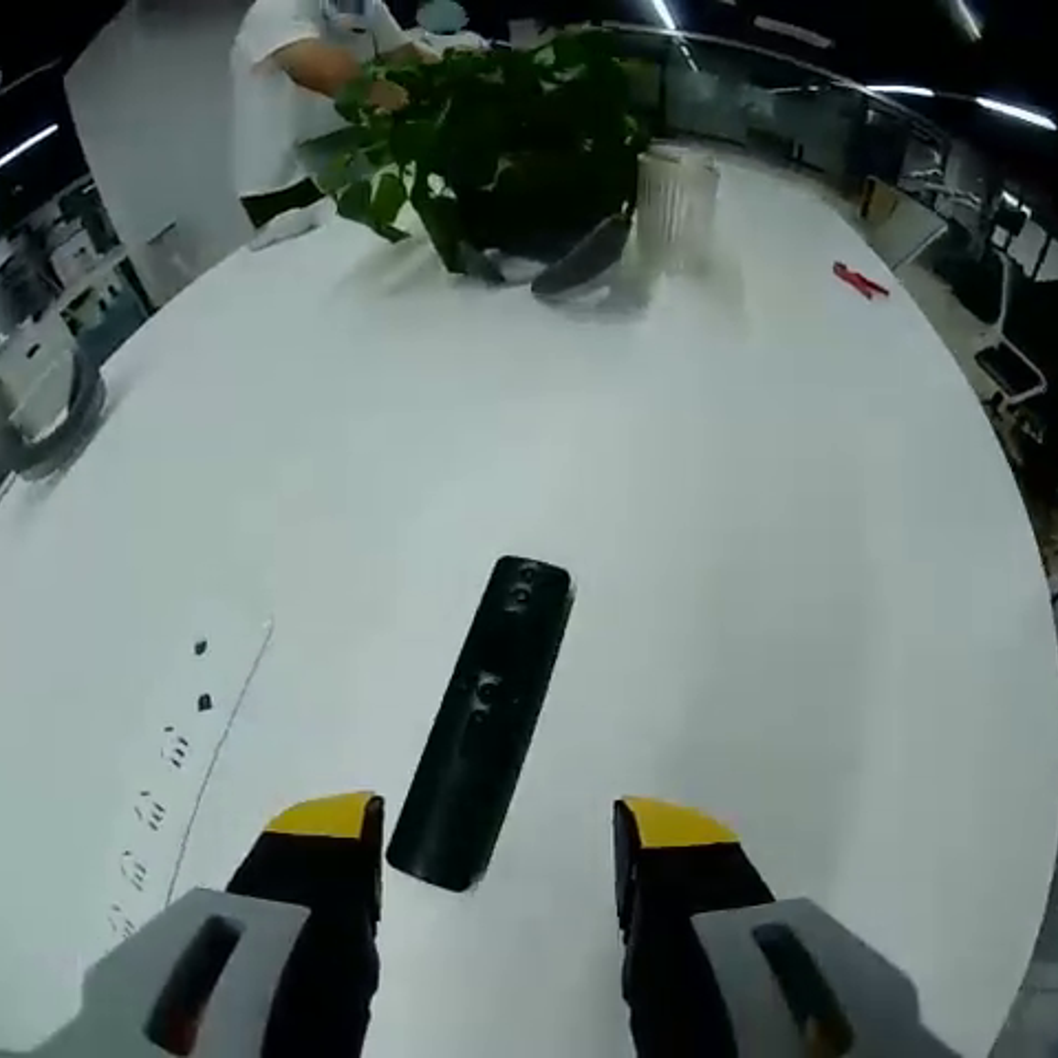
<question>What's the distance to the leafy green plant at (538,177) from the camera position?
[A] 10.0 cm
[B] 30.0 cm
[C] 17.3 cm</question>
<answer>B</answer>
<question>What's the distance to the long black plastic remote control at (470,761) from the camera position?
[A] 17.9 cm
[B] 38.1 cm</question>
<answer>A</answer>
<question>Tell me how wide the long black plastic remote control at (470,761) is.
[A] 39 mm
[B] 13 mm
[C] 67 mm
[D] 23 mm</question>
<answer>A</answer>
